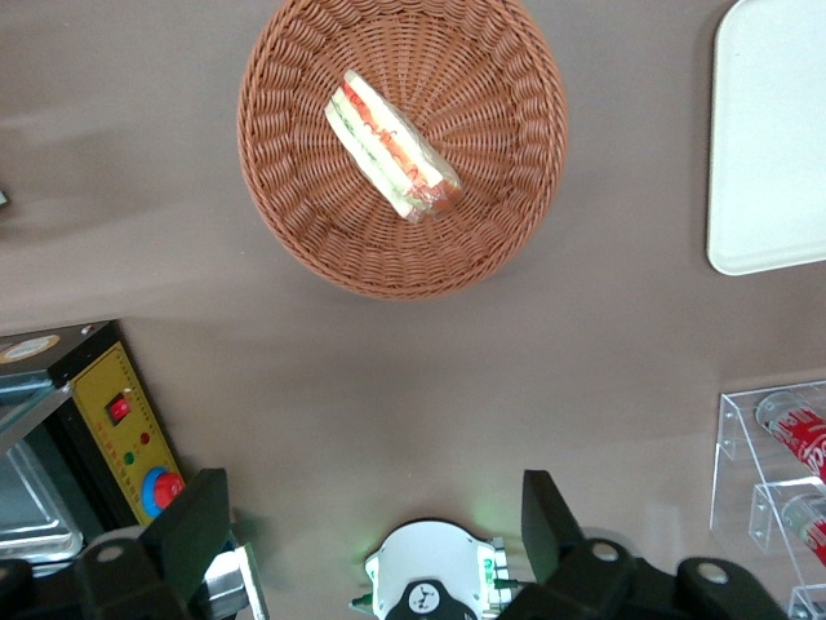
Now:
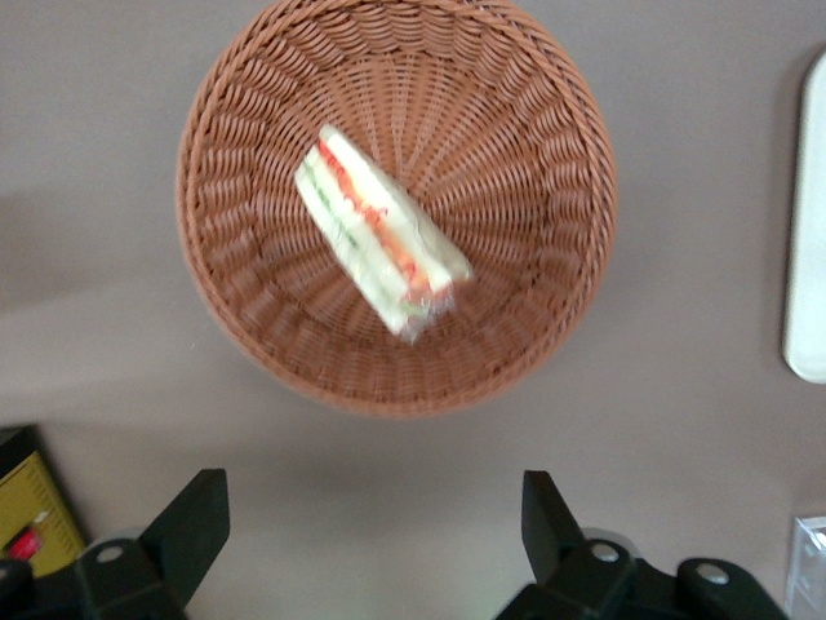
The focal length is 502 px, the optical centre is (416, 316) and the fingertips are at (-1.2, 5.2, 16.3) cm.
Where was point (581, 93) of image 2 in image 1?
[539, 43]
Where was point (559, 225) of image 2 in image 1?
[527, 148]
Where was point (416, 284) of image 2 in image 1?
[418, 182]
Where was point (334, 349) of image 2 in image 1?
[355, 249]
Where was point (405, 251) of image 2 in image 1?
[410, 159]
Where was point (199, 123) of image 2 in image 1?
[255, 69]
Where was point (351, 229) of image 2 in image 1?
[370, 146]
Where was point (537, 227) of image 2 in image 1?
[511, 151]
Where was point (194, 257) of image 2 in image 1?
[250, 174]
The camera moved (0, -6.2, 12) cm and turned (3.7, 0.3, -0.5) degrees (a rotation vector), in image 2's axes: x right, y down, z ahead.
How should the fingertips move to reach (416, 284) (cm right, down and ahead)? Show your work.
In image 1: (418, 182)
Lens distortion: small
Without the rotation = (418, 182) rotated by (-3.7, -0.3, 0.5) degrees = (416, 216)
Parallax in y = 216 − 284 = -68 px
Pixels from centre = 216 − 316 = -100 px
Depth = (focal length × move down − pixels from centre × move ahead) ÷ parallax = (502 × (-6.2) − (-100) × 12) ÷ (-68) = (-3112.4 − (-1200)) ÷ (-68) = -1912.4 ÷ (-68) = 28.1 cm
Right of the camera = (x − centre x) × depth ÷ focal length = (416 − 416) × 28.1 ÷ 502 = 0.0 cm
Down from the camera = (y − centre y) × depth ÷ focal length = (284 − 316) × 28.1 ÷ 502 = -1.8 cm
From the fingertips = (right, down, depth) − fingertips = (0.0, -1.8, 28.1) − (-1.2, 5.2, 16.3) = (1.2, -7.0, 11.8) cm
Between the fingers? no
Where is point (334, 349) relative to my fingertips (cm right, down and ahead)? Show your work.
In image 1: (355, 249)
Lens distortion: small
Without the rotation = (355, 249) rotated by (-3.7, -0.3, 0.5) degrees = (353, 281)
Parallax in y = 281 − 349 = -68 px
Pixels from centre = 281 − 316 = -35 px
Depth = (focal length × move down − pixels from centre × move ahead) ÷ parallax = (502 × (-6.2) − (-35) × 12) ÷ (-68) = (-3112.4 − (-420)) ÷ (-68) = -2692.4 ÷ (-68) = 39.6 cm
Right of the camera = (x − centre x) × depth ÷ focal length = (334 − 416) × 39.6 ÷ 502 = -6.5 cm
Down from the camera = (y − centre y) × depth ÷ focal length = (349 − 316) × 39.6 ÷ 502 = 2.6 cm
From the fingertips = (right, down, depth) − fingertips = (-6.5, 2.6, 39.6) − (-1.2, 5.2, 16.3) = (-5.3, -2.6, 23.3) cm
Between the fingers? no
